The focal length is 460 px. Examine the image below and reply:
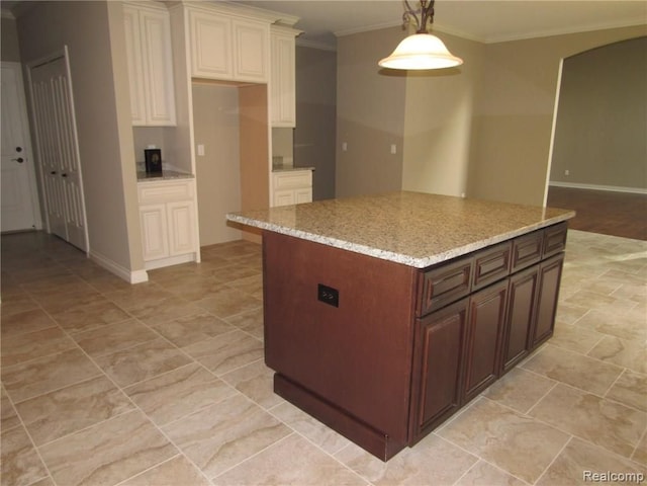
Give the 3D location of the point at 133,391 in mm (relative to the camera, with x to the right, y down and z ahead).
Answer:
(-1069, 835, 2600)

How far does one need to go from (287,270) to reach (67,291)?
2787 mm

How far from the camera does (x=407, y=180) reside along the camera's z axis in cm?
612

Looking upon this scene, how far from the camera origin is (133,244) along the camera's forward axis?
4273 millimetres

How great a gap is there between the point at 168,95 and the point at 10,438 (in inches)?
137

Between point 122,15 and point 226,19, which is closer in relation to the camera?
point 122,15

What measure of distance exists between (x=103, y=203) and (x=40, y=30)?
7.52 ft

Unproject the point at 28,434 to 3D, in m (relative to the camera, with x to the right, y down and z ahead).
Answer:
(-1.41, 0.92, 2.21)

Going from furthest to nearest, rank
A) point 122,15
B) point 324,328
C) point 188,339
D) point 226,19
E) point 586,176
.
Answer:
point 586,176, point 226,19, point 122,15, point 188,339, point 324,328

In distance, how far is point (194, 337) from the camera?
3266 mm

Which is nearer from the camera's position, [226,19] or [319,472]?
[319,472]

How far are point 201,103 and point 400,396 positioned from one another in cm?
437

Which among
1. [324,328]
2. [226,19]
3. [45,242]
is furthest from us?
[45,242]

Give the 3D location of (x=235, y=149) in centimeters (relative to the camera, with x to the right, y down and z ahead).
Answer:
(-109, -116, 570)

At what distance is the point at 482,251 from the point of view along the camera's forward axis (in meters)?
2.14

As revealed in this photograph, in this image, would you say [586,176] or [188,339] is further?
[586,176]

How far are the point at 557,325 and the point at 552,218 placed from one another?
1.33 metres

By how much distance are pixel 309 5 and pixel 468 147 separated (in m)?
3.46

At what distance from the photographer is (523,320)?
8.77 ft

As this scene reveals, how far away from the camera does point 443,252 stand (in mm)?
1816

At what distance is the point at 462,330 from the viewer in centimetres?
214

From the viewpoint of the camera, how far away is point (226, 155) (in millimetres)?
5648

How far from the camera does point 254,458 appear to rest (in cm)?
207
